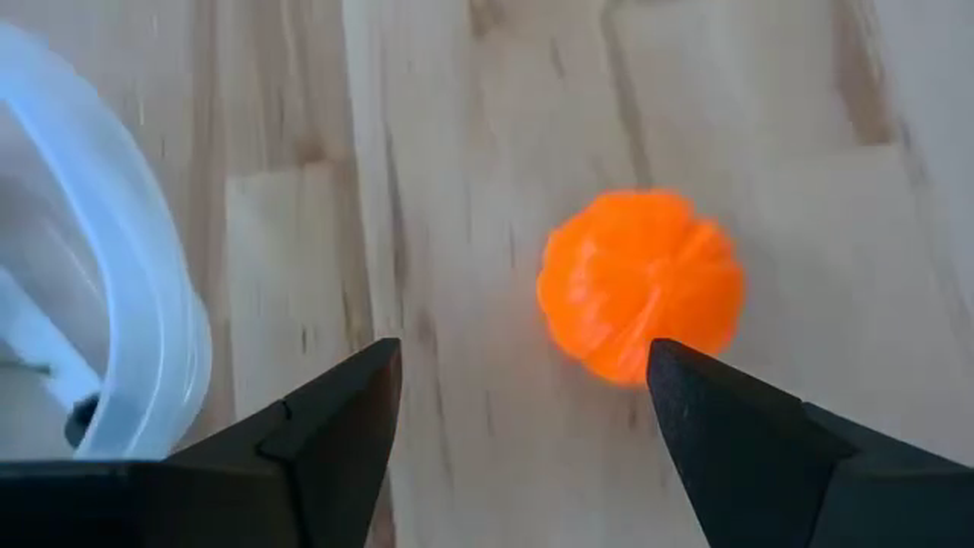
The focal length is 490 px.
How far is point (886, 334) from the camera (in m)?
0.151
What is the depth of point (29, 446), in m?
0.148
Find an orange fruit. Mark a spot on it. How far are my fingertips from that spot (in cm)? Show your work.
Where the fingertips would meet: pixel (536, 365), depth ≈ 11.0 cm
Orange fruit: pixel (642, 305), depth ≈ 12.0 cm
Ahead = object depth - fingertip depth = 12.0 - 11.0 = 1.0 cm
Right of the fingertips ≈ 2.7 cm
Down from the fingertips ≈ -1.3 cm
Straight-line distance = √(ahead² + right² + down²) = √(1.0² + 2.7² + (-1.3)²) = 3.2 cm
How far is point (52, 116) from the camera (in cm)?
11.9
